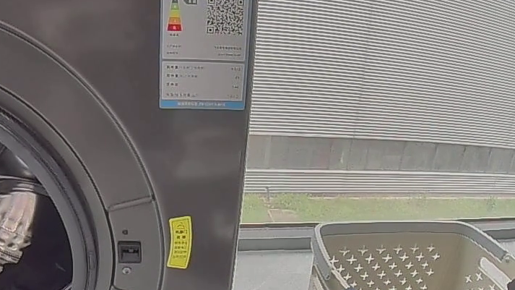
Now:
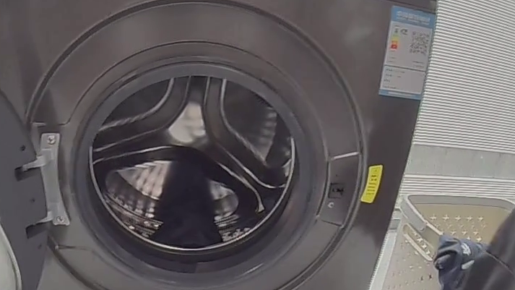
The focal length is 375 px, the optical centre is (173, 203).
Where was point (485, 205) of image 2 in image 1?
[438, 231]
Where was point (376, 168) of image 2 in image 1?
[180, 219]
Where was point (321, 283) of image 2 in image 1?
out of view
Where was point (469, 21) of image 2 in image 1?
[428, 3]
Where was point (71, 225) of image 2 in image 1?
out of view
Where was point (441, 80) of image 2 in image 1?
[397, 74]
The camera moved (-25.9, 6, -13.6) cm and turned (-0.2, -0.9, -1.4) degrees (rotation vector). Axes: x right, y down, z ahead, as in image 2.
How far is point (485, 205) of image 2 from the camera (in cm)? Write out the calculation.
Same point in image 1: (438, 231)
Lens distortion: too large to triangulate
Estimated depth ~ 78.8 cm
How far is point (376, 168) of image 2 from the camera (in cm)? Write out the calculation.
Same point in image 1: (180, 219)
Lens distortion: too large to triangulate
Estimated depth ~ 46.6 cm
